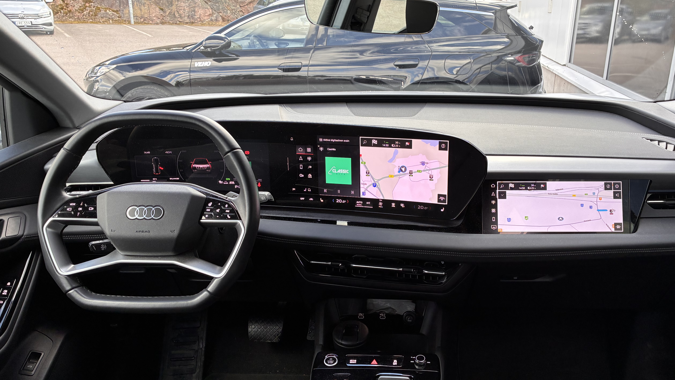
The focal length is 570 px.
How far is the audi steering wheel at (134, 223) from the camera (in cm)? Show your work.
Endpoints: (37, 215), (259, 215)
Real size ≈ 38.0 cm
Size in the image = 259 - 37 = 222 px
Distance from the camera = focal length × real size / size in the image = 570 × 38.0 / 222 = 97.6 cm
